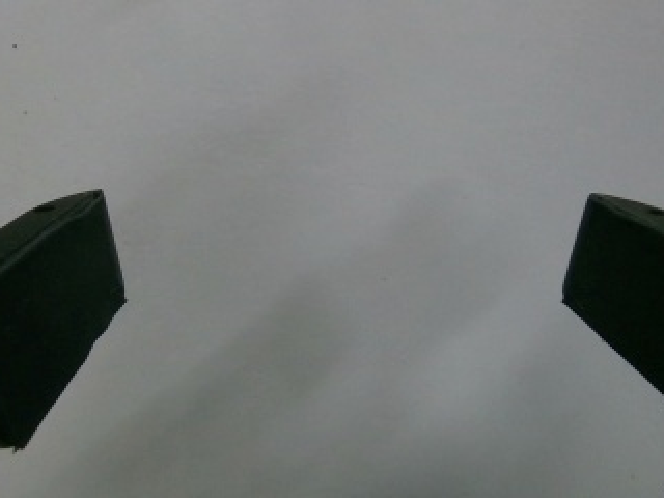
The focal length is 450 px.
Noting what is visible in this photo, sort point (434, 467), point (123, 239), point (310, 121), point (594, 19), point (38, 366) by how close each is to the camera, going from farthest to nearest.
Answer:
point (594, 19) > point (310, 121) > point (123, 239) > point (434, 467) > point (38, 366)

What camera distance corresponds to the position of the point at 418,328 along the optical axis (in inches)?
5.89

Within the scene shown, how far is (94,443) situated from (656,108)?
9.41 inches

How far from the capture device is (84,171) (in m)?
0.167

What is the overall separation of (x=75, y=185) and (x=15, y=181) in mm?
23

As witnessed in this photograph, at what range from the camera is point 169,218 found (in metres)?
0.161

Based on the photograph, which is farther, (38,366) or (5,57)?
(5,57)

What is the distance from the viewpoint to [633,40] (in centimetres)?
19.7

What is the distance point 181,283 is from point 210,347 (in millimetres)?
25

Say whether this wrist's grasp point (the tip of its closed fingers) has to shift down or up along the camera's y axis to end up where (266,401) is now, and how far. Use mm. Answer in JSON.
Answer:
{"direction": "down", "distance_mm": 52}

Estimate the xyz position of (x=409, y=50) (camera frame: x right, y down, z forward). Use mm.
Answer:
(33, -84, 192)

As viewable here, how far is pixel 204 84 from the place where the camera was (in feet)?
0.601

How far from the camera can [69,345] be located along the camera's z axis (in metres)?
0.071

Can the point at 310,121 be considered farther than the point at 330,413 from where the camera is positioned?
Yes

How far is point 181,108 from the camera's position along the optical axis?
7.02 inches

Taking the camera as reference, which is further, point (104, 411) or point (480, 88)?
point (480, 88)

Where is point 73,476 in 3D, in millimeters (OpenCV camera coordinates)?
(-77, 68, 131)

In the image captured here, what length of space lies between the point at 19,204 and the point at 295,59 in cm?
12.1

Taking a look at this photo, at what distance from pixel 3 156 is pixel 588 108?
23.1 centimetres

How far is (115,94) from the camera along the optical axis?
180 mm

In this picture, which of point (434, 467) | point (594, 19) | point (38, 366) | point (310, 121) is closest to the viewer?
point (38, 366)

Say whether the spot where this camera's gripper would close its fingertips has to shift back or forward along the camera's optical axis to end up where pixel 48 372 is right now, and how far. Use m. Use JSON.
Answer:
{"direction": "back", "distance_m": 0.042}

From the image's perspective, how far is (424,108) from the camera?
0.595 feet

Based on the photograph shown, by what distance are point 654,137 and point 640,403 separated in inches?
4.06

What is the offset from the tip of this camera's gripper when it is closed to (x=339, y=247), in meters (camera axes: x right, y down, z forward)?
(0.001, 0.004, 0.051)

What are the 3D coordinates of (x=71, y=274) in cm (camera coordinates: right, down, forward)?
(-4.2, 0.4, 7.1)

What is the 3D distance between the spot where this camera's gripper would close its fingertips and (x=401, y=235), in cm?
5.8
